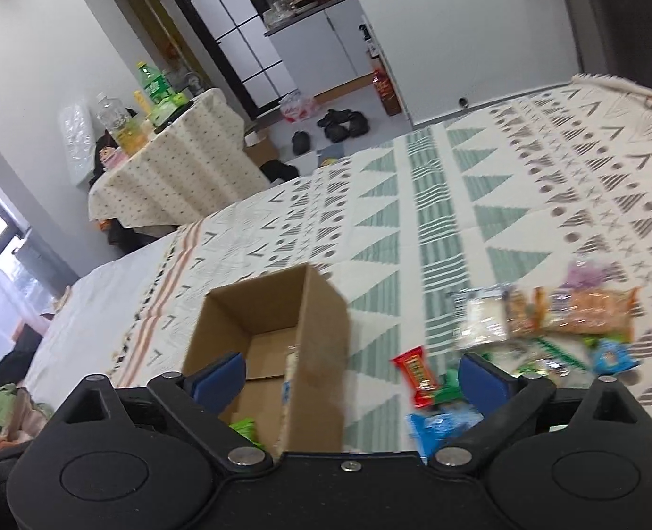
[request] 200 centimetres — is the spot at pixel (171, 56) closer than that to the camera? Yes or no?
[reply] No.
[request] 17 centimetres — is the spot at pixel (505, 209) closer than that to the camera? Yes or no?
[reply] No.
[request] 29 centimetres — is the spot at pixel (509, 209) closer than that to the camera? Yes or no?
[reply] No.
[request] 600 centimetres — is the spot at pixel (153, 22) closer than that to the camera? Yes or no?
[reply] Yes.
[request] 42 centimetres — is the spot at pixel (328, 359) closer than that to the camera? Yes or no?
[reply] Yes.
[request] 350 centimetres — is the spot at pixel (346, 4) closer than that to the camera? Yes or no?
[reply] Yes.
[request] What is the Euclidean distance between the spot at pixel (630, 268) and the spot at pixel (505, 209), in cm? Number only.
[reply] 18
